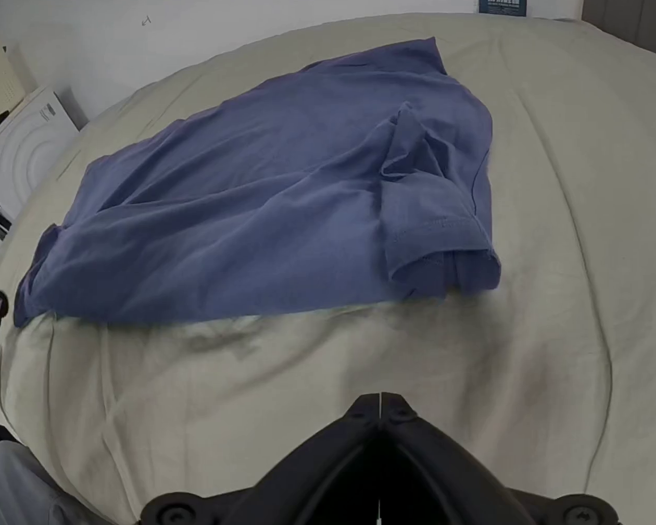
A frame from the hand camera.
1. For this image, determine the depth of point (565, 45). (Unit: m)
Roughly 0.336 metres.
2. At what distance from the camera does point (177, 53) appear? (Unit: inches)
Roughly 35.5 inches from the viewpoint.
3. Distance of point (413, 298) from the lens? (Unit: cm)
The camera is 16.4 centimetres from point (413, 298).
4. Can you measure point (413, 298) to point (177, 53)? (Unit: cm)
~130.7 centimetres
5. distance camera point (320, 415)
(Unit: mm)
Maybe 143 millimetres.
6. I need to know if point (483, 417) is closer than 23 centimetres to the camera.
yes
